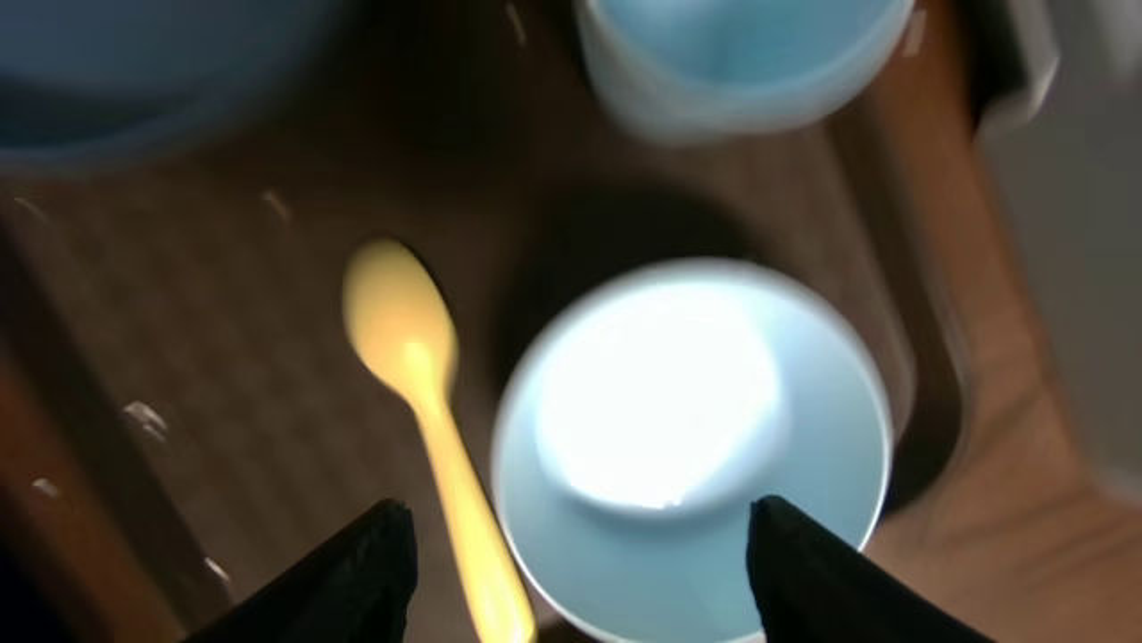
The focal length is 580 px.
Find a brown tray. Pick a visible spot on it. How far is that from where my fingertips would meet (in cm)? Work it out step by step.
Where the fingertips would meet: at (569, 527), depth ≈ 9.5 cm
Brown tray: at (446, 149), depth ≈ 19.3 cm
Forward = object depth - fingertip depth = 19.3 - 9.5 = 9.8 cm
Right of the fingertips ≈ -4.2 cm
Down from the fingertips ≈ -9.1 cm
Straight-line distance = √(forward² + right² + down²) = √(9.8² + (-4.2)² + (-9.1)²) = 14.0 cm
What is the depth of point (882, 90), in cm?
20.0
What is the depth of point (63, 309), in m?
0.19
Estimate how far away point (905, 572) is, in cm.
22.9
